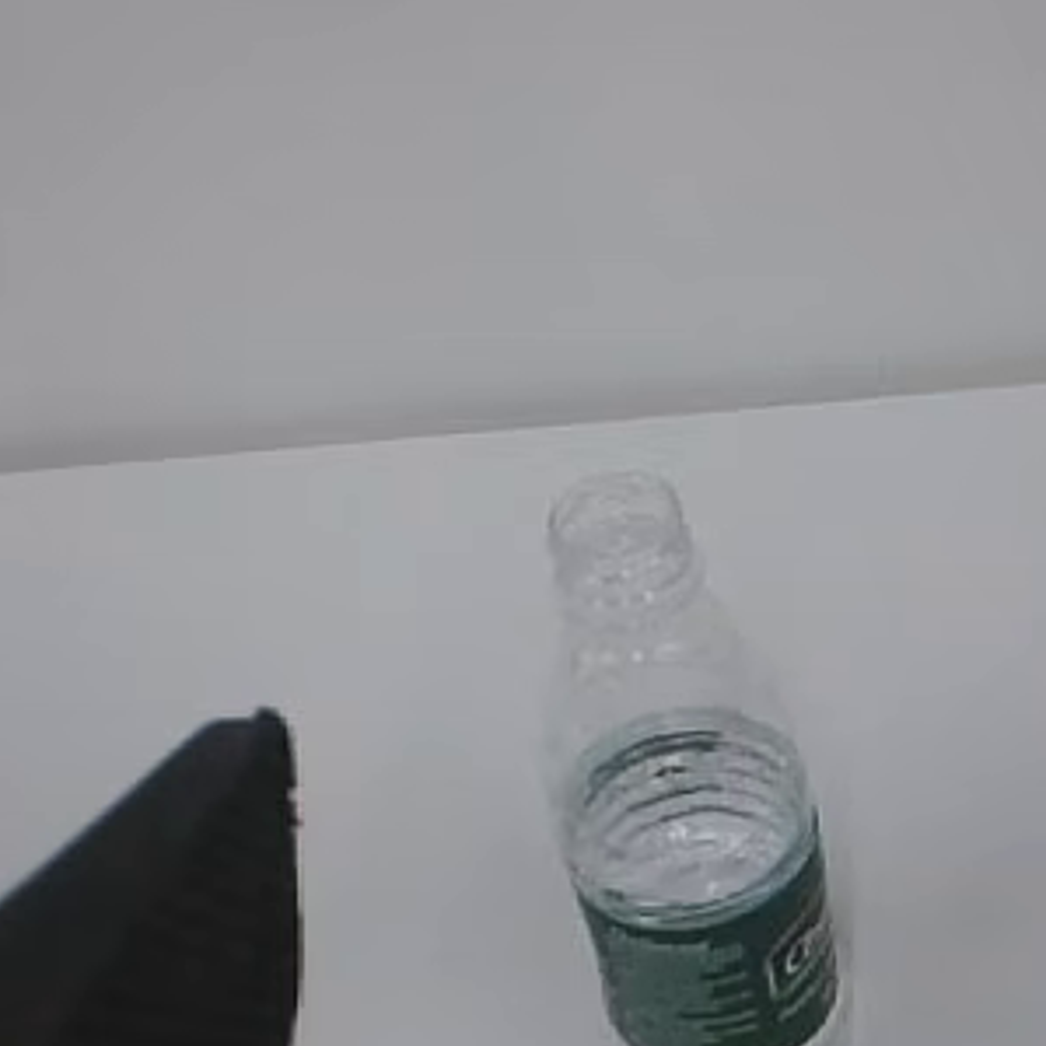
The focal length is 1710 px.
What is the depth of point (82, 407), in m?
0.700
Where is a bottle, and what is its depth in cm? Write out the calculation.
Location: (676, 774)
Edges: (560, 831), (802, 762)
Span in pixels = √((802 - 560)² + (831 - 762)²) = 252 px
Real span ≈ 5.7 cm
Distance = focal length · real span / span in pixels = 1710 · 5.7 / 252 = 38.7 cm
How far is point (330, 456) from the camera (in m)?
0.677
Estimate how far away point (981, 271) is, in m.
0.653
